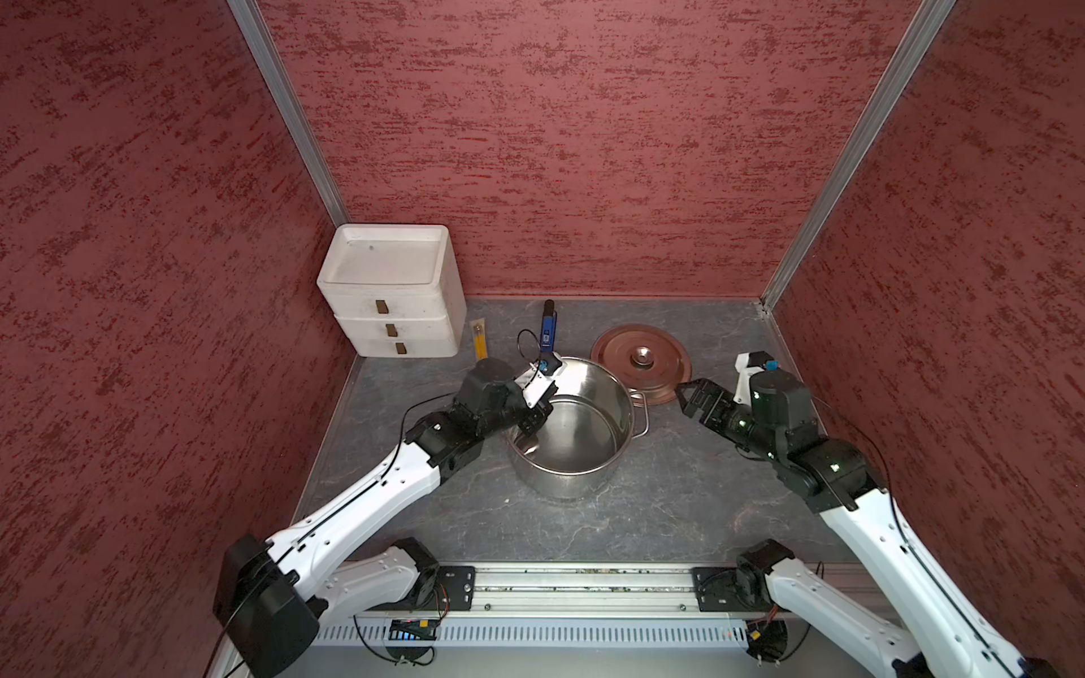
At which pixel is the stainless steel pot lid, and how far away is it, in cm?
(652, 360), 106.9 cm
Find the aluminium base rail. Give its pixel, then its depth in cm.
(503, 591), 76.7 cm
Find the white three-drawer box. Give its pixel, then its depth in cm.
(392, 290), 91.4 cm
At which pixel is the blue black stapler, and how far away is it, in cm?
(550, 315), 113.6 cm
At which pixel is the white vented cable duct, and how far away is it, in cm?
(354, 631), 71.0 cm
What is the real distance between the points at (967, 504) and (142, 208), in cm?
131.7
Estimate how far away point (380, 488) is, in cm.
47.5
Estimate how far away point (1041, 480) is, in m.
0.57
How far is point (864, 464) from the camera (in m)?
0.48
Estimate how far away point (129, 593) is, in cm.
54.0
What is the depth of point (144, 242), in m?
0.56
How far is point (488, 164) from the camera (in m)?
0.94
